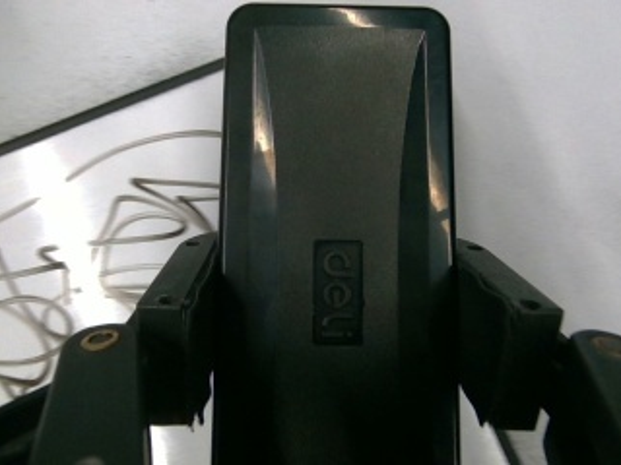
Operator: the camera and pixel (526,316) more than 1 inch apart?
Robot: yes
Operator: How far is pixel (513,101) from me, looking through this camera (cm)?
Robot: 13.0
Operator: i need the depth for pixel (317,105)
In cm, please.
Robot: 7.8
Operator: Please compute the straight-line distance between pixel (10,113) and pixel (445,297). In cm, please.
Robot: 12.5
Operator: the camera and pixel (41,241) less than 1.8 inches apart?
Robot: no
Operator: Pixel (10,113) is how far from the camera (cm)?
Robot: 11.4
